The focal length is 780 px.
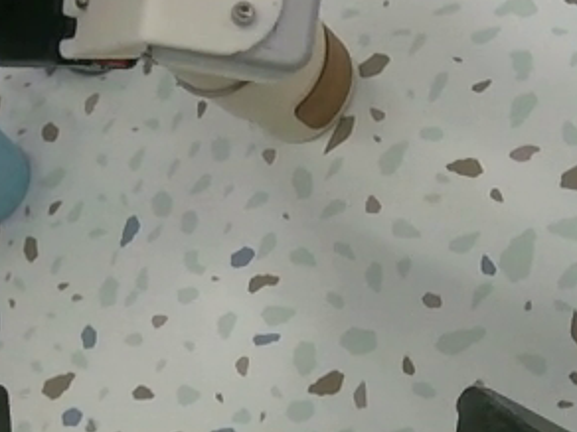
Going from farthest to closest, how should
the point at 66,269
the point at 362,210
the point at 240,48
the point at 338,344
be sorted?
1. the point at 66,269
2. the point at 362,210
3. the point at 338,344
4. the point at 240,48

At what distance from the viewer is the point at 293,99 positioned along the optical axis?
1.397ft

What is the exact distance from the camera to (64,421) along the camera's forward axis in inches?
18.21

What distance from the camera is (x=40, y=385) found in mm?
481

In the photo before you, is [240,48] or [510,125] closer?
[240,48]

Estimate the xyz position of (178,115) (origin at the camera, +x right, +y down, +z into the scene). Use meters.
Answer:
(-0.073, -0.065, 0.520)

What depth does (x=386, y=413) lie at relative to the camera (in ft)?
1.250

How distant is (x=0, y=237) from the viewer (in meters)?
0.550

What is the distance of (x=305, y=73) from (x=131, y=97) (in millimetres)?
175

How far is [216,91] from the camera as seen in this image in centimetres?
40.6

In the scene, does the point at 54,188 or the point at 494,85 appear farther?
the point at 54,188

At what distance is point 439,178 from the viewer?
1.382ft

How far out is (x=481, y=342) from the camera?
376mm

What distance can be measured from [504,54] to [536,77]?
0.024 metres

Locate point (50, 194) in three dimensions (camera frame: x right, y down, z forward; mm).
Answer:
(-168, -15, 546)

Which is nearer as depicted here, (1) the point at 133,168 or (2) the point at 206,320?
(2) the point at 206,320

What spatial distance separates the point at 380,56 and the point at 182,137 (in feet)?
0.442

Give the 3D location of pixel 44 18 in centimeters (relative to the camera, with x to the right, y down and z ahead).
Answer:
(-7.2, -5.8, 23.4)

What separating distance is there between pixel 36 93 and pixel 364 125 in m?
0.276

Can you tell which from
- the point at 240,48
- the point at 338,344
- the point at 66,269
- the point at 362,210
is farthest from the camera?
the point at 66,269

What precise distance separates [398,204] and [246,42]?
9.52 inches

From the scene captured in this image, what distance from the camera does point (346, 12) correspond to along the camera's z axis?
49.3 cm
